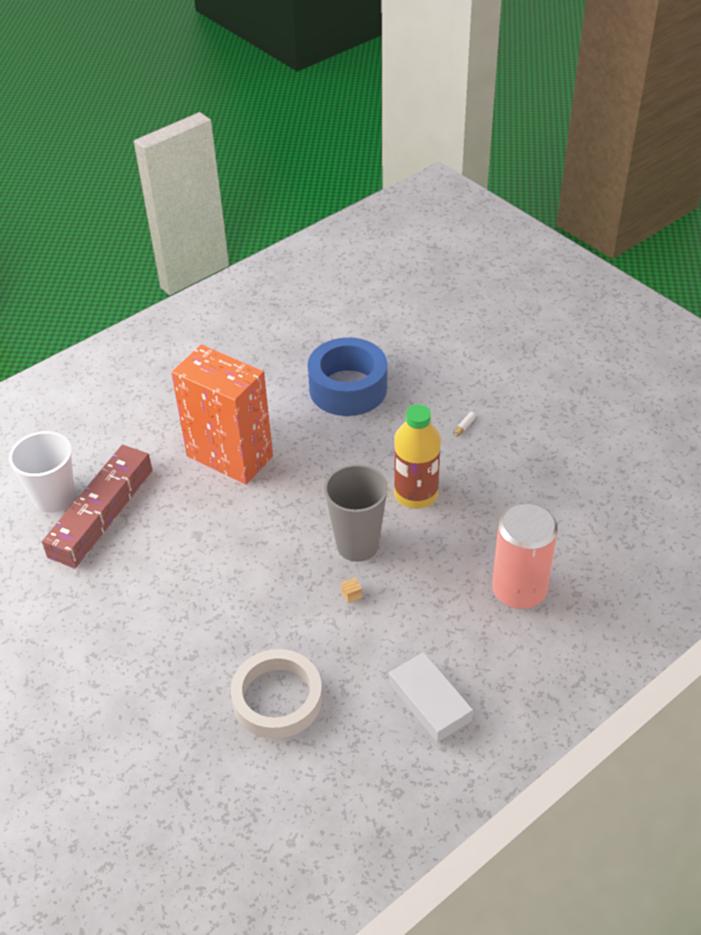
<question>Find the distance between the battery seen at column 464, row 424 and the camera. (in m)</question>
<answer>~1.57 m</answer>
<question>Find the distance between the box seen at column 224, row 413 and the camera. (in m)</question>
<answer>~1.43 m</answer>
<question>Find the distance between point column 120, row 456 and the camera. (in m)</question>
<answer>~1.51 m</answer>
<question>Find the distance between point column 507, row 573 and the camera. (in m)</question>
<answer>~1.33 m</answer>
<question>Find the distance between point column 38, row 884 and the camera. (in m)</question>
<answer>~1.15 m</answer>
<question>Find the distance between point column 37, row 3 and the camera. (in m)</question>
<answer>~4.27 m</answer>
